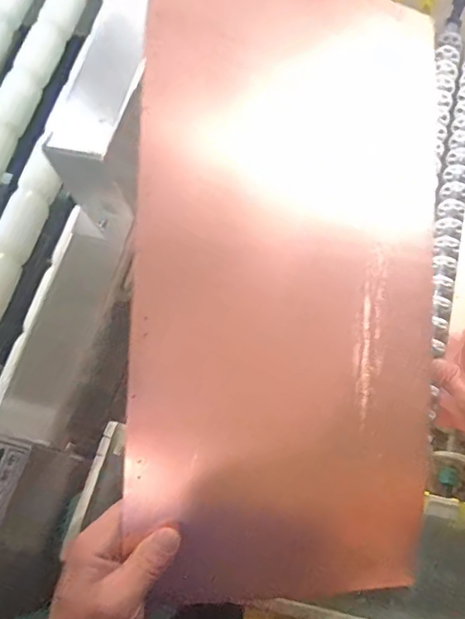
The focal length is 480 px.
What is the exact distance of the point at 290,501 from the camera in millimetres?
381

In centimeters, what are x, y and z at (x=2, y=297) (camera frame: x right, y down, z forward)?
(-27.5, -0.8, 64.4)

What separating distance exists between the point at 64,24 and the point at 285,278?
651 mm

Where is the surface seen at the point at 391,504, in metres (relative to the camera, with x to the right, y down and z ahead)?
(0.137, 0.169, 0.380)

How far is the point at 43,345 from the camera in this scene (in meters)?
0.494

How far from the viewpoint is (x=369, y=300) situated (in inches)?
15.72

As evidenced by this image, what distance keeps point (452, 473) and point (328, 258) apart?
280 mm

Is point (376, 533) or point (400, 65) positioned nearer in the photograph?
point (376, 533)

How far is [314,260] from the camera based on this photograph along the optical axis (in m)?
0.394

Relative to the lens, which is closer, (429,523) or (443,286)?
(429,523)

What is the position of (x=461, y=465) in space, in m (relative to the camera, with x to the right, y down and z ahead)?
(0.251, 0.171, 0.480)

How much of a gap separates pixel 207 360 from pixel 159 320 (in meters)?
0.048

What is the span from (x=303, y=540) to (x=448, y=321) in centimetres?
31.4

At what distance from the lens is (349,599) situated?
0.394 m

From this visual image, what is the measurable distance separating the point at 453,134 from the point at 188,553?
2.049 feet

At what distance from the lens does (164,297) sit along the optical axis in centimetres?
35.1

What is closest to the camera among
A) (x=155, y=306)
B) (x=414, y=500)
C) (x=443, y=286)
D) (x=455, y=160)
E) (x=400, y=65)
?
(x=155, y=306)

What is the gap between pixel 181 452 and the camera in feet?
1.172

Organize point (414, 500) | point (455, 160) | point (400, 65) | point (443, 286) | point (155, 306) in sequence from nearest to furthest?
1. point (155, 306)
2. point (414, 500)
3. point (400, 65)
4. point (443, 286)
5. point (455, 160)

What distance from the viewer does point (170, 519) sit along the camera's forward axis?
1.150ft

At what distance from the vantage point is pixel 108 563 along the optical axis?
1.075 feet

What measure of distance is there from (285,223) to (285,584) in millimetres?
295

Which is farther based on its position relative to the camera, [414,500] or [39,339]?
[39,339]
